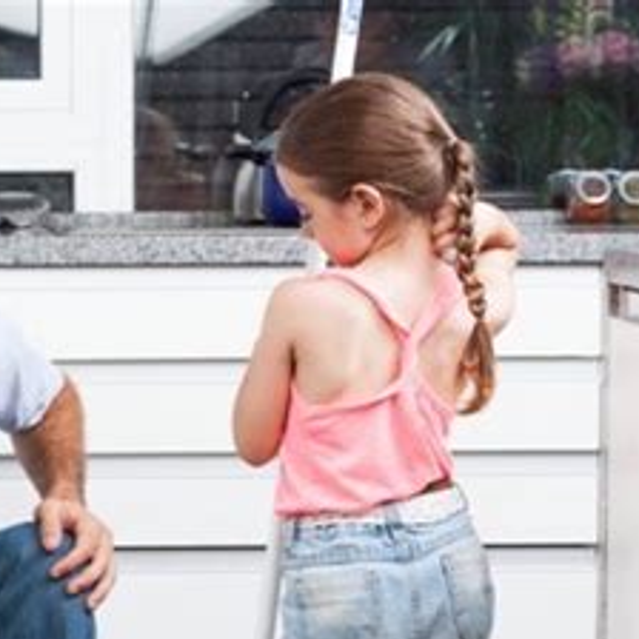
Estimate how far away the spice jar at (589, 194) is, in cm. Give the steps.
Edge pixels: (589, 170), (589, 225)
Physical size ≈ 7.8 cm
Size in pixels = 225 - 170 = 55 px
Focal length ≈ 3220 px
Depth = focal length * physical size / size in pixels = 3220 * 7.8 / 55 = 456.7 cm
